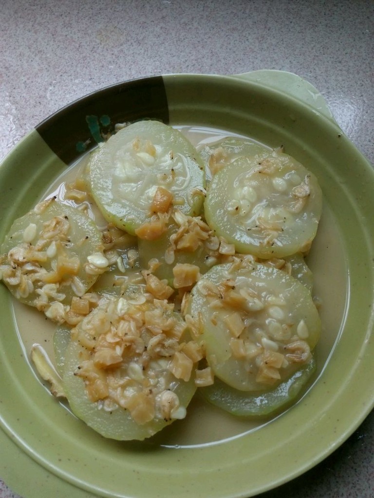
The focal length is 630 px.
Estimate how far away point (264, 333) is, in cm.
29.6
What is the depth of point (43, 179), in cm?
34.0
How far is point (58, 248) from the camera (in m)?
0.316
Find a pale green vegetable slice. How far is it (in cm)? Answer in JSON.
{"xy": [128, 367], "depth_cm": 29.4}
